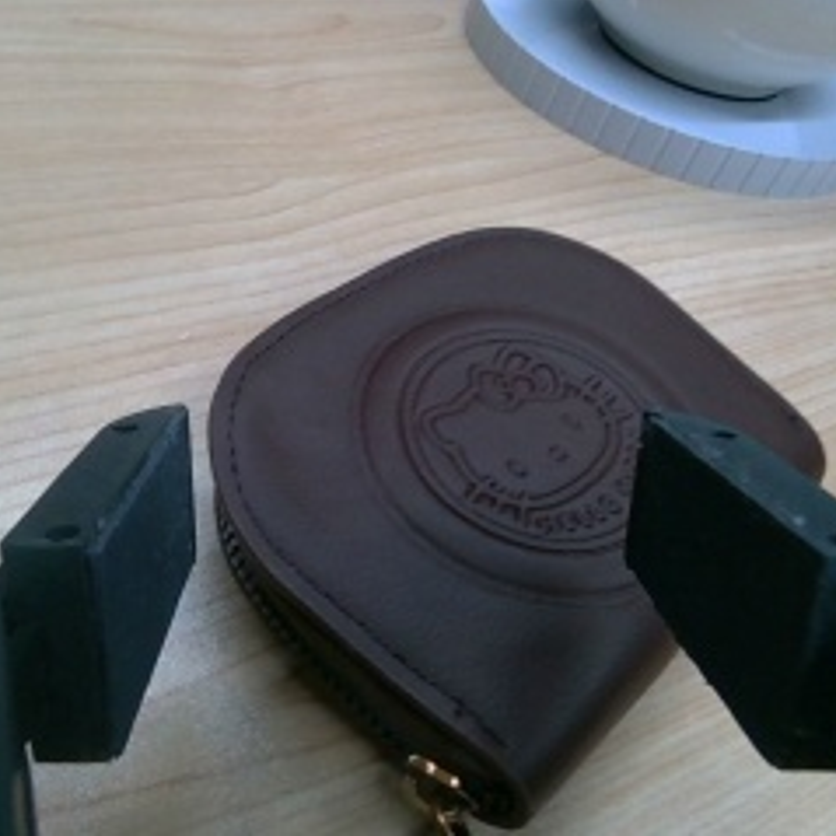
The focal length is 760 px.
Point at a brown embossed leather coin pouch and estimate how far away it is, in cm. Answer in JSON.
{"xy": [428, 407], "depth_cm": 13.4}
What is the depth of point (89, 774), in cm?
11.2
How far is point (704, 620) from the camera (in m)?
0.08
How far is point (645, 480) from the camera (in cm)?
9.6
